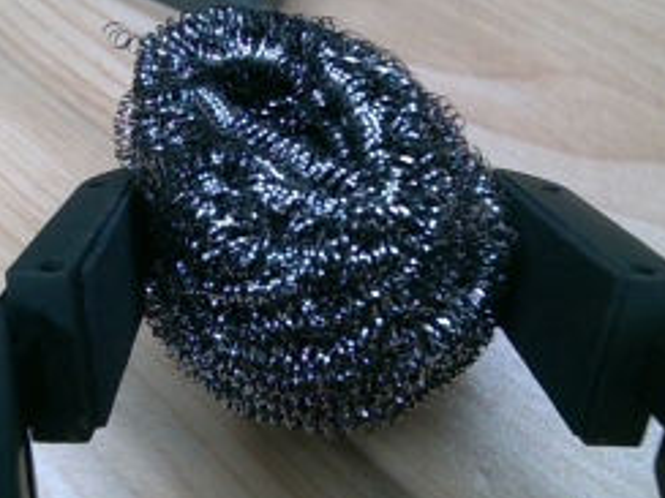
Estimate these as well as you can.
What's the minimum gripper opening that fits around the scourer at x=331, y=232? 4.9 centimeters
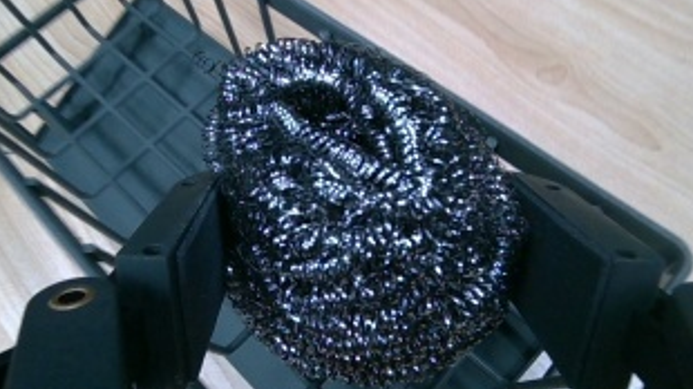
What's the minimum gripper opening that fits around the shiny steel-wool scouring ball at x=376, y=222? 4.8 centimeters
